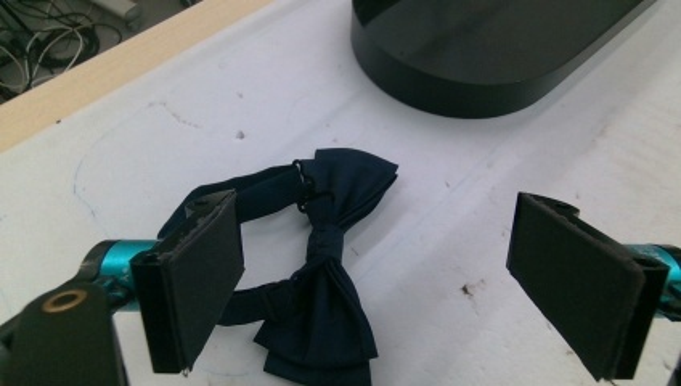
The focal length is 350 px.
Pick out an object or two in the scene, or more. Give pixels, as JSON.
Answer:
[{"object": "dark navy bow tie", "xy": [325, 266]}]

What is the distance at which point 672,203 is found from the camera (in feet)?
0.616

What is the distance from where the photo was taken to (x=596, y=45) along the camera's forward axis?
22.4cm

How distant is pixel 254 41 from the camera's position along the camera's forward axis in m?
0.257

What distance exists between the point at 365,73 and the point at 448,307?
0.514ft

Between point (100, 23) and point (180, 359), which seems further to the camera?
point (100, 23)

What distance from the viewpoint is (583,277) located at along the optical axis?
0.241 feet

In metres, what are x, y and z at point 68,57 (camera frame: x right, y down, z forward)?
(-0.892, -0.445, 1.133)

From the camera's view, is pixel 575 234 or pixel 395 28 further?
pixel 395 28

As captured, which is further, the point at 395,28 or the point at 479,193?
the point at 395,28

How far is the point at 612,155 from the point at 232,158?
0.739 ft

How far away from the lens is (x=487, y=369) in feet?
0.503

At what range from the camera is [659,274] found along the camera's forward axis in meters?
0.061

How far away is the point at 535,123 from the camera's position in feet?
0.708

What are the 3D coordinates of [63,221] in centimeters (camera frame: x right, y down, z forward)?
(-15.5, 1.6, 19.3)

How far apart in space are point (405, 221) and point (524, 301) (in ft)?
0.224

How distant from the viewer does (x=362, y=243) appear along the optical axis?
182 millimetres
